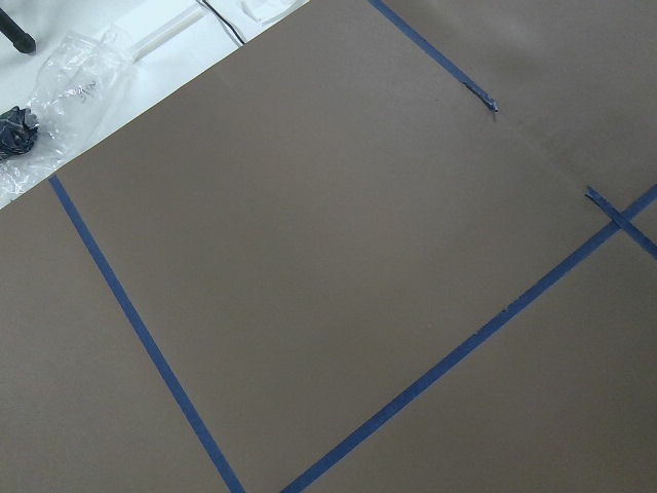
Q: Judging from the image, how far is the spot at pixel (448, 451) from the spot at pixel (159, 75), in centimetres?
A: approx. 59.1 cm
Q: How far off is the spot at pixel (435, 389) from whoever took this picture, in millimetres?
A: approx. 393 mm
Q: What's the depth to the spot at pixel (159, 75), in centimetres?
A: approx. 66.1 cm
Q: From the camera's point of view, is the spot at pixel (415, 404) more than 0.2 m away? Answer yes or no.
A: yes
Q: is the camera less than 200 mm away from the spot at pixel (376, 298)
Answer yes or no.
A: no
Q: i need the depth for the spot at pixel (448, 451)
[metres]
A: approx. 0.377 m
